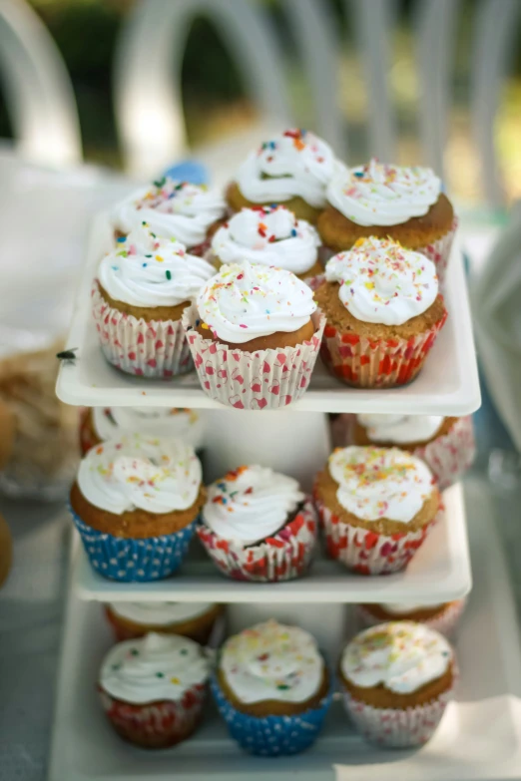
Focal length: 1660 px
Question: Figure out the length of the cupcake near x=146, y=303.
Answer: My estimate is 8.1 cm.

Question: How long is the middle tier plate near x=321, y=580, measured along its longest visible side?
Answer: Approximately 22.2 cm.

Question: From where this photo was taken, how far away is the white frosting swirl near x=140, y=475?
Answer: Depth: 94.1 cm.

